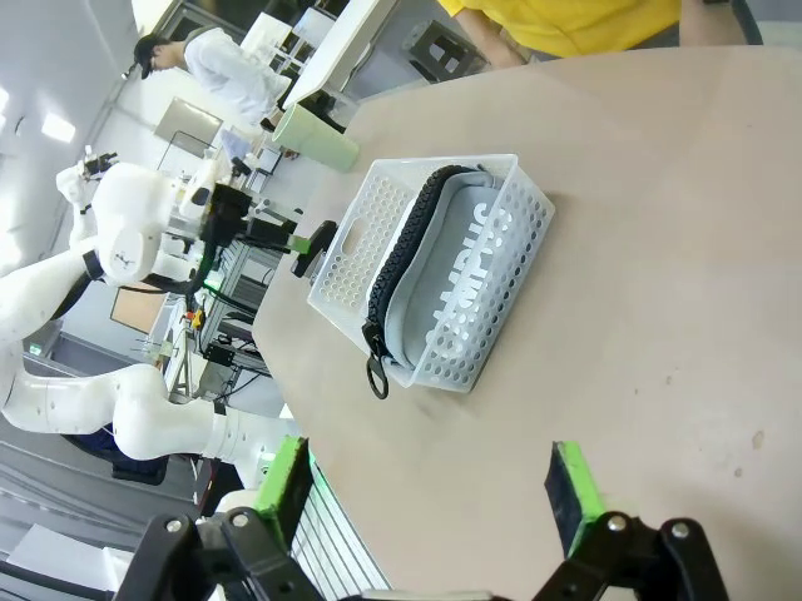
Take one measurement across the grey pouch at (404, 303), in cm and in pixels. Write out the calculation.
Actual span ≈ 21.8 cm
Edges: (368, 381), (468, 168)
Span in pixels = sqrt((468 - 368)^2 + (381 - 168)^2) = 235 px
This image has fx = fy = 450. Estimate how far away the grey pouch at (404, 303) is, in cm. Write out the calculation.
Distance from the camera = focal length * actual span / span in pixels = 450 * 21.8 / 235 = 41.7 cm
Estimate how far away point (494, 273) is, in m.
0.38
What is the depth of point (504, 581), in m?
0.30
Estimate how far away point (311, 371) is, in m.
0.69
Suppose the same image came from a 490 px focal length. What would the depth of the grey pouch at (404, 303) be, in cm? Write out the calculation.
Distance from the camera = focal length * actual span / span in pixels = 490 * 21.8 / 235 = 45.5 cm
